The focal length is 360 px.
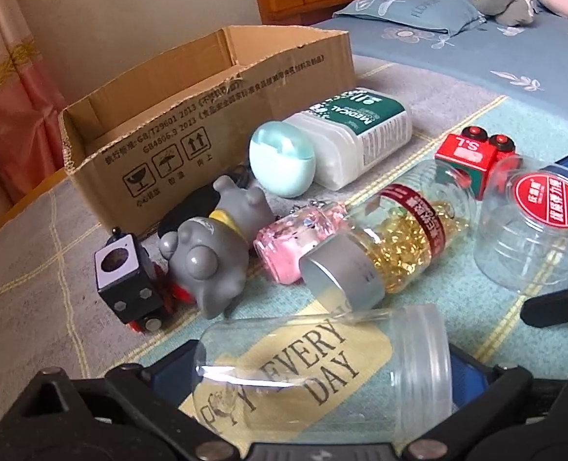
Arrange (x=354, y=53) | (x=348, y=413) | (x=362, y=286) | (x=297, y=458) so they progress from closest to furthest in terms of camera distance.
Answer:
(x=297, y=458), (x=348, y=413), (x=362, y=286), (x=354, y=53)

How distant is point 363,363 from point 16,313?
28.7 centimetres

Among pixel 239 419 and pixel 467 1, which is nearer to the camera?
pixel 239 419

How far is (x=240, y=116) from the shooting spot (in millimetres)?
267

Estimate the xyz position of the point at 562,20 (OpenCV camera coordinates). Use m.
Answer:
(1.045, -0.861, 0.922)

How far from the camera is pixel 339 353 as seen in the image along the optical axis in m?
0.11

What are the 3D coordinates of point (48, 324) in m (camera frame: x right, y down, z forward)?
(-0.178, 0.065, 0.223)

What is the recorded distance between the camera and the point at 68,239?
29.3 cm

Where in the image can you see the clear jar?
[325, 372]

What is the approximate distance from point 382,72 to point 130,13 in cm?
93.4

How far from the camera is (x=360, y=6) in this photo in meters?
0.99

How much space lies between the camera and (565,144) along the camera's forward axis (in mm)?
241

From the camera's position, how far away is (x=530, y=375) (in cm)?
7.5

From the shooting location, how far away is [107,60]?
948 mm

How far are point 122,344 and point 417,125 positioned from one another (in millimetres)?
287

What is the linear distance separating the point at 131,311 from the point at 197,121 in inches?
5.47

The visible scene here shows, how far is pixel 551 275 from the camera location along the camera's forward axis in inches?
5.50

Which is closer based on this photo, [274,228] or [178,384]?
[178,384]
